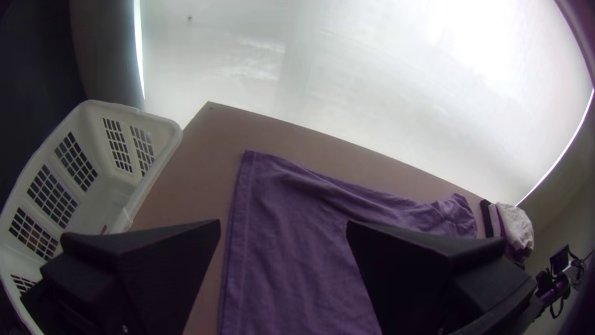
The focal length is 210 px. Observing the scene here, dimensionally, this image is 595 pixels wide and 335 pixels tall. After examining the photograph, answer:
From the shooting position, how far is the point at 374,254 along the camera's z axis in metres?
0.078

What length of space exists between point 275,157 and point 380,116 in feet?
1.147

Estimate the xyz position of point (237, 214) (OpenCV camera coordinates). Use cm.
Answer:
(-7.1, 6.7, 32.6)

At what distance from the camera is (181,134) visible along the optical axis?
0.403m

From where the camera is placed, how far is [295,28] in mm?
435

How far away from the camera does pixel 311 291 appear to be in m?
0.271

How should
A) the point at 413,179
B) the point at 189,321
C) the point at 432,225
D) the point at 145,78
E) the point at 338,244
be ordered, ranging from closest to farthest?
the point at 189,321, the point at 338,244, the point at 432,225, the point at 413,179, the point at 145,78

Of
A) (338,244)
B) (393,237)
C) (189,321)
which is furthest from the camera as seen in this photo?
(338,244)

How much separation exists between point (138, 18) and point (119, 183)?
21.73 inches

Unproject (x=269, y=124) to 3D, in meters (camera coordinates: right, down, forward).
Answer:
(-0.030, -0.108, 0.480)

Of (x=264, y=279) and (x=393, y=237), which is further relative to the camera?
(x=264, y=279)

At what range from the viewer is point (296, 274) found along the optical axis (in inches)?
11.19

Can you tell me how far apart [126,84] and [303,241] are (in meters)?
0.882

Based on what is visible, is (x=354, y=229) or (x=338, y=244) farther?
(x=338, y=244)

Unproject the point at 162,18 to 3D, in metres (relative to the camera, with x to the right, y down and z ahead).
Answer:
(-0.363, -0.460, 0.443)

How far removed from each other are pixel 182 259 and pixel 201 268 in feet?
0.058

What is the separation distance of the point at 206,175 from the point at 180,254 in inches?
12.15

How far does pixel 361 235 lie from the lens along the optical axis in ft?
0.296

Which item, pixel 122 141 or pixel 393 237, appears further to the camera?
pixel 122 141

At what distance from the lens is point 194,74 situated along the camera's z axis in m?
0.578

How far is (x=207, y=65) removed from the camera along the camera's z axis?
54.8 centimetres

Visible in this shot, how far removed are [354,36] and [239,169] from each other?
1.333 feet

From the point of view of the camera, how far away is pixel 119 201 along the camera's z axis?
51.1cm
